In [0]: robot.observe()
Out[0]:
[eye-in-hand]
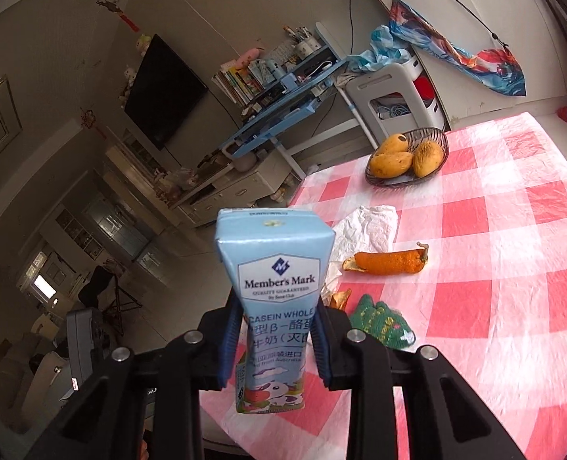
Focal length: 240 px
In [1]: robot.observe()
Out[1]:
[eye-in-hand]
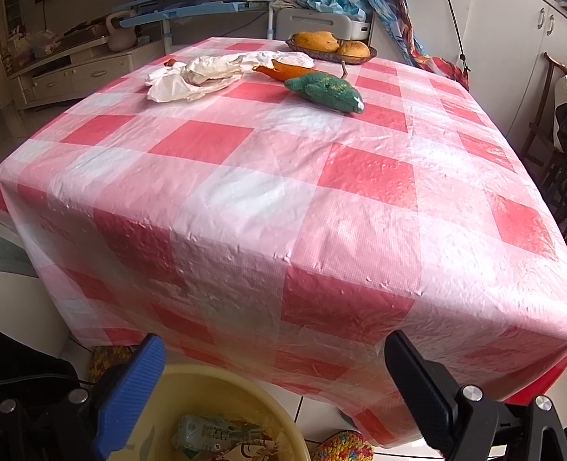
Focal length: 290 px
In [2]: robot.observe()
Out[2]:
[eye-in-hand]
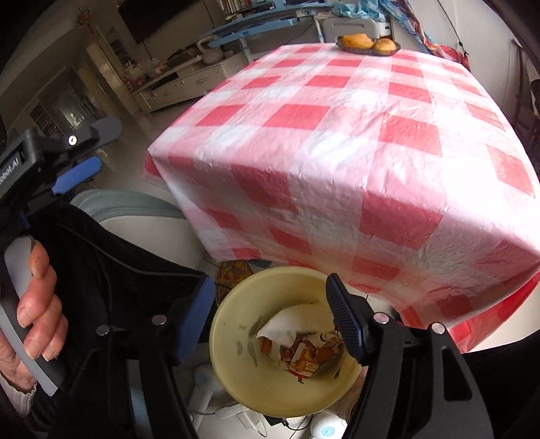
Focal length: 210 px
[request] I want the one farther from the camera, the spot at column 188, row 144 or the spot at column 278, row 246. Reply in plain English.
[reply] Of the spot at column 188, row 144 and the spot at column 278, row 246, the one with the larger depth is the spot at column 278, row 246.
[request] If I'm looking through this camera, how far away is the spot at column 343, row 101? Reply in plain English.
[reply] The estimated depth of the spot at column 343, row 101 from the camera is 17.9cm.
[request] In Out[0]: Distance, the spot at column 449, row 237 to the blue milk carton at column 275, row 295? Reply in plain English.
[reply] Between the spot at column 449, row 237 and the blue milk carton at column 275, row 295, the distance is 20.9cm.
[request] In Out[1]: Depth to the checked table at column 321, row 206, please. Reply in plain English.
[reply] Seen from the camera, the checked table at column 321, row 206 lies at a depth of 13.4cm.
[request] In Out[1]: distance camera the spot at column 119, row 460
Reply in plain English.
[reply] The spot at column 119, row 460 sits 19.4cm from the camera.
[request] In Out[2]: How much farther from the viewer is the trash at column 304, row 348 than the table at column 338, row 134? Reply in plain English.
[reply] Behind the table at column 338, row 134, at a greater camera distance, sits the trash at column 304, row 348, by 20.0cm.
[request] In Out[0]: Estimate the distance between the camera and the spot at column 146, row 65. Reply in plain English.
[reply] From the lens, the spot at column 146, row 65 is about 146.4cm away.
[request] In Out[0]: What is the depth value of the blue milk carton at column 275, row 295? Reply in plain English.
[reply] From where the picture was taken, the blue milk carton at column 275, row 295 is about 8.7cm away.
